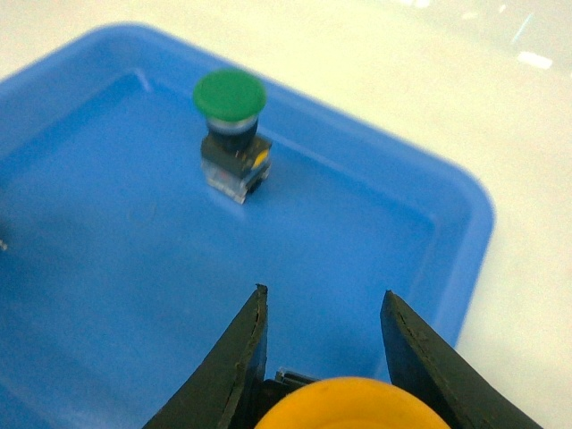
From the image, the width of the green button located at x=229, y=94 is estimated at 1.5 in.
